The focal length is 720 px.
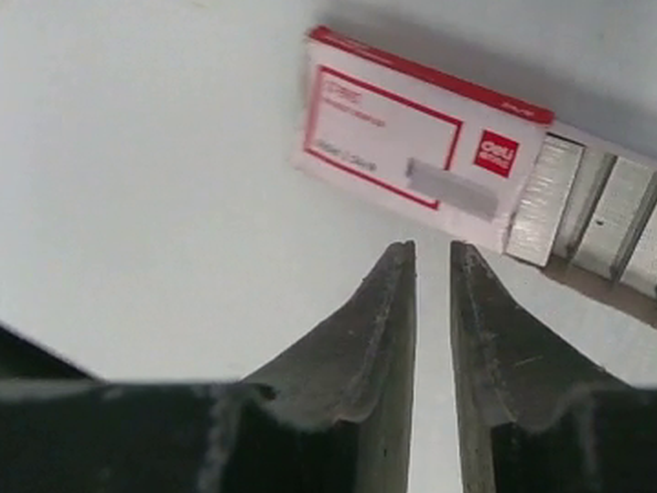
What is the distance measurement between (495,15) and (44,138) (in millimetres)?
177

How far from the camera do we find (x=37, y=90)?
263 mm

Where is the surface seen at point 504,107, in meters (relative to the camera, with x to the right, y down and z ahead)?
(0.043, -0.034, 0.171)

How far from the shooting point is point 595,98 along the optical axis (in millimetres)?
166

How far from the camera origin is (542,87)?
17.2 centimetres

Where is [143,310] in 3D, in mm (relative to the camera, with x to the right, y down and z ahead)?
(-69, 23, 288)

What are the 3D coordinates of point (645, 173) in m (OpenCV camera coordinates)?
(0.076, -0.017, 0.164)

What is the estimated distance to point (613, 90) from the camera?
0.536 feet

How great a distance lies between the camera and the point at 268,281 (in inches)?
9.78

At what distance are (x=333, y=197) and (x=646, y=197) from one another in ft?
0.30

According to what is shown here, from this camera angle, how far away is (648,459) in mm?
31

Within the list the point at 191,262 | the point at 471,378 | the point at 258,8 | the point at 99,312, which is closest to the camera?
the point at 471,378

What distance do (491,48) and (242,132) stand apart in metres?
0.09

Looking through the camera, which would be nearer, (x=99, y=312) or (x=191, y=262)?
(x=191, y=262)

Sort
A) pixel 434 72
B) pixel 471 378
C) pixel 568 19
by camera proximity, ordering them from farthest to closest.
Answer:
pixel 434 72 > pixel 568 19 > pixel 471 378

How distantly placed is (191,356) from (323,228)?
0.09 m

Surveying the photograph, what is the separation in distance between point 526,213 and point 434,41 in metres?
0.05

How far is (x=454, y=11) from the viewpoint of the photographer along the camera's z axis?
17.5 cm

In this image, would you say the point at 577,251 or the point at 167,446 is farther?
the point at 577,251

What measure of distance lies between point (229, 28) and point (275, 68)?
0.060 feet

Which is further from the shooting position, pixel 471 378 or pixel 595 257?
pixel 595 257

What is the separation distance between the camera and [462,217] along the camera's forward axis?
0.19 meters

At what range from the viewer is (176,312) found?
0.913 feet
